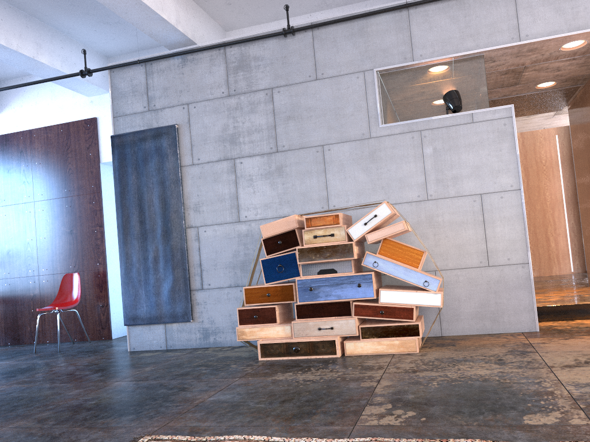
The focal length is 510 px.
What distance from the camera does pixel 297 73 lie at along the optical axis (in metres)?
5.40

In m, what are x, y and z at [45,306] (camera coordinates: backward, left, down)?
(-7.38, 3.92, 1.08)

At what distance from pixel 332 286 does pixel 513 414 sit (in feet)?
7.12

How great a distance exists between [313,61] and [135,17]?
6.07ft

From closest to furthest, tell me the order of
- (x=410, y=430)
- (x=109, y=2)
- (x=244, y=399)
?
1. (x=410, y=430)
2. (x=244, y=399)
3. (x=109, y=2)

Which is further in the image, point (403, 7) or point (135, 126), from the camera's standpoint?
point (135, 126)

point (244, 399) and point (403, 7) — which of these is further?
point (403, 7)

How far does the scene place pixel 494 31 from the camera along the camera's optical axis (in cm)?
490

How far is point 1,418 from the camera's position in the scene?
3367mm

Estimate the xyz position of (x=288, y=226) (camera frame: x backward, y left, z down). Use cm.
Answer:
(-463, 25, -5)

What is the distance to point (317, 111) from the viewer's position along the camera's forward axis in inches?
210

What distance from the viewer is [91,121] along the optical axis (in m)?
7.26

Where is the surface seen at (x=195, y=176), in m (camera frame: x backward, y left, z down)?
(-5.68, 1.36, -0.62)

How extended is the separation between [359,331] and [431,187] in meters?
1.61

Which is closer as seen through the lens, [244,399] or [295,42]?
[244,399]

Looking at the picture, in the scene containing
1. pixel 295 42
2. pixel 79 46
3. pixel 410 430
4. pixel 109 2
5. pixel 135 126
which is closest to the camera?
pixel 410 430

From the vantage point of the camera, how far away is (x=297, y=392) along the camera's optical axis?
3348 mm

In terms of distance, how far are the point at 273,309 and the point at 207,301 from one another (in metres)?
1.23

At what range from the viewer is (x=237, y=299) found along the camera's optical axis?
551 cm

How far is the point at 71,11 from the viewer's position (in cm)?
590

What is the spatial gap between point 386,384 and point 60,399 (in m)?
2.41

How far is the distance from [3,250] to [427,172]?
20.9 feet

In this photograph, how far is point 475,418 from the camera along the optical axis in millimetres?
2527
